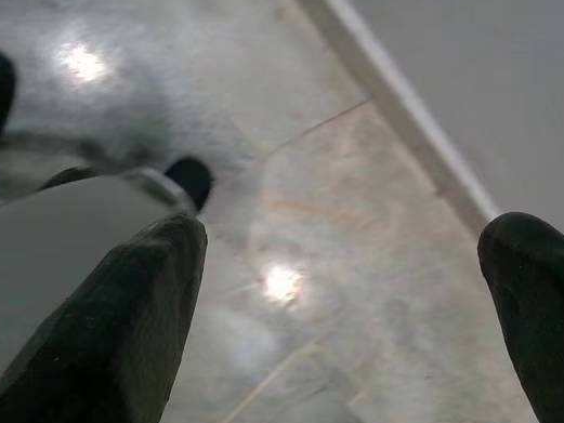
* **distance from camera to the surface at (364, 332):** 61.7 cm
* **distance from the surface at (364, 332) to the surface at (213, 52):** 42.4 cm
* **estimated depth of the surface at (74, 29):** 52.9 cm
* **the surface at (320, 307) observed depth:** 60.5 cm
